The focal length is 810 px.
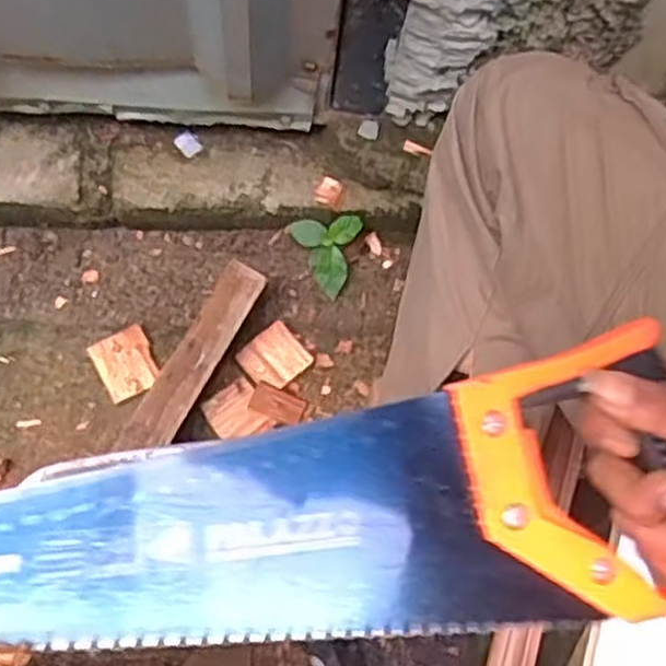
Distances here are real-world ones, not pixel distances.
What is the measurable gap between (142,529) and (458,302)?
1.114 feet

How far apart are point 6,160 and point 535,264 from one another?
52.2 cm

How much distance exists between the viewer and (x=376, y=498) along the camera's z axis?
33.1 centimetres

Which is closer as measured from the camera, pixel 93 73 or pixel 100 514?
pixel 100 514

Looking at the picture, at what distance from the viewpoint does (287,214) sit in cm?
79.4

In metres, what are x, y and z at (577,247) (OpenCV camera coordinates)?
(0.160, -0.057, 0.528)

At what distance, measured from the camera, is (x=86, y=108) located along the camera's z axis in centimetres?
74.6

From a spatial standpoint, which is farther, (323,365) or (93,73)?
(323,365)

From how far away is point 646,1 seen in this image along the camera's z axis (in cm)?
62.5

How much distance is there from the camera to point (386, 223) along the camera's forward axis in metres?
0.824

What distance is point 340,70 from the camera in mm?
712

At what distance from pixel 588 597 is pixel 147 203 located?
0.577 meters

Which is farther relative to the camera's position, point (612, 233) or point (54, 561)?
point (612, 233)

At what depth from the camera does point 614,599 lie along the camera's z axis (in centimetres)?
33.9

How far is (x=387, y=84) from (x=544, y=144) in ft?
0.835

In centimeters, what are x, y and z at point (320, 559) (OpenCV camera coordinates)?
(-0.5, 8.8, 32.2)

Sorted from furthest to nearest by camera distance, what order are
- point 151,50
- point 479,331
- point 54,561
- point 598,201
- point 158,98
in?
1. point 158,98
2. point 151,50
3. point 479,331
4. point 598,201
5. point 54,561

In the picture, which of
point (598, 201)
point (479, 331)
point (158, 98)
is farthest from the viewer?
point (158, 98)

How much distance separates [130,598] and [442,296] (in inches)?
14.14

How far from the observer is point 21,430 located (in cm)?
76.3

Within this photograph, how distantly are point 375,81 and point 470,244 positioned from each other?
22.9 cm

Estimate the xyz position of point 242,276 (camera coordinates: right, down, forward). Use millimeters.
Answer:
(-85, -55, 752)

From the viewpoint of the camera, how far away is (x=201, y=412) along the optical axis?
30.26 inches
